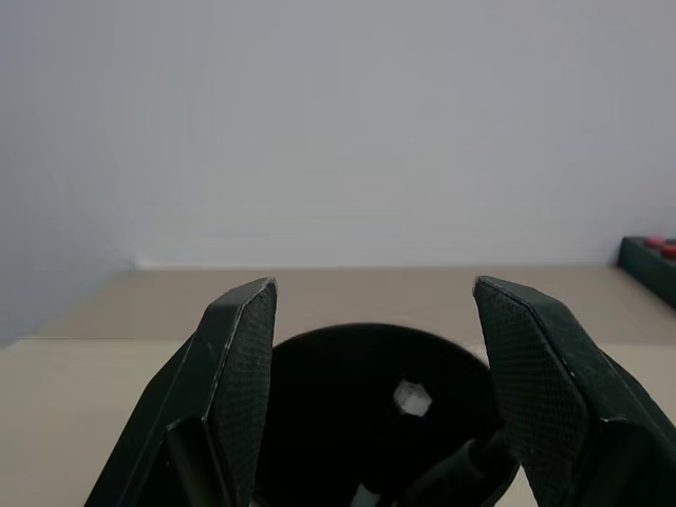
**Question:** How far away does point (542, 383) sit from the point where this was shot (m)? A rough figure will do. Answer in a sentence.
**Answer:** Point (542, 383) lies at roughly 0.07 m from the camera.

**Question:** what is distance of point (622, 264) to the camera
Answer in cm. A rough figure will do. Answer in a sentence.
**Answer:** Point (622, 264) appears at a camera distance of 52 cm.

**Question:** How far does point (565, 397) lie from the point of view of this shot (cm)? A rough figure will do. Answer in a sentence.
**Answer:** Point (565, 397) lies at roughly 6 cm from the camera.

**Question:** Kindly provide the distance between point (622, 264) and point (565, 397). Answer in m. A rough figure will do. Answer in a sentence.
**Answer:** Point (622, 264) and point (565, 397) sit about 0.56 m from each other.

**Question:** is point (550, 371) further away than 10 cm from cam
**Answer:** no

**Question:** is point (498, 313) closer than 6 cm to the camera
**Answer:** no

